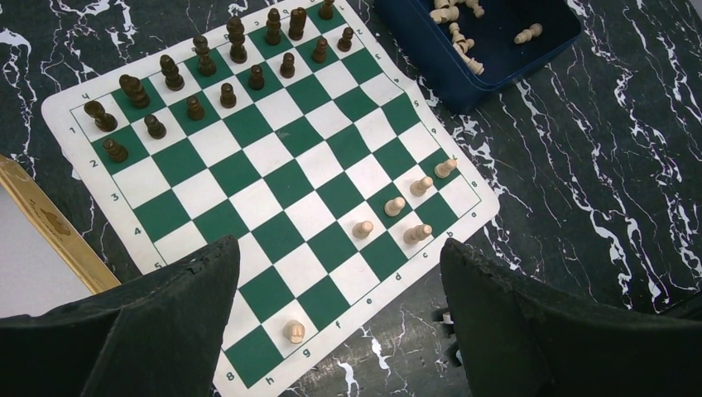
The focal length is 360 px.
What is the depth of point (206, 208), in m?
0.327
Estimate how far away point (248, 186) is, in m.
0.340
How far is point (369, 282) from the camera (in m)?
0.343
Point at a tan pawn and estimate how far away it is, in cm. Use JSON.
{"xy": [417, 233], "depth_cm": 34.0}
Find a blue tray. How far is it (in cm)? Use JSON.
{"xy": [510, 20], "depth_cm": 47.4}
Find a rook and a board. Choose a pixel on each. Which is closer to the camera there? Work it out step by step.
Rook: pixel (106, 121), depth ~ 31.6 cm
Board: pixel (286, 169), depth ~ 35.3 cm
Compare the depths: 31.6 < 35.3
Closer to the camera: rook
